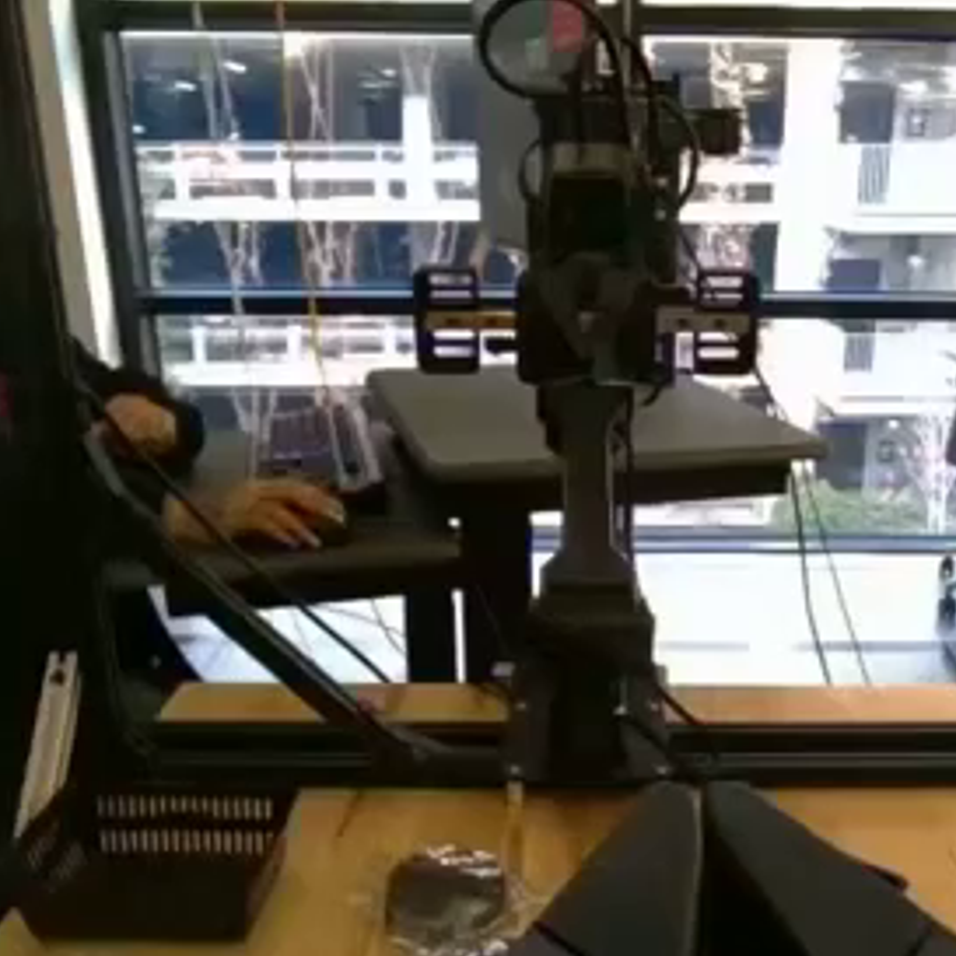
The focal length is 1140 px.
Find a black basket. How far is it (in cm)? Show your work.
Pixel: (148, 856)
Edges: (22, 861), (281, 861)
Span in the image = 281 - 22 = 259 px
Physical span ≈ 15.5 cm
Distance from the camera = focal length · physical span / span in the image = 1140 · 15.5 / 259 = 68.2 cm
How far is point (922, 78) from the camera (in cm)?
326.8
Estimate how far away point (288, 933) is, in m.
0.680
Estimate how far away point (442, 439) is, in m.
1.251
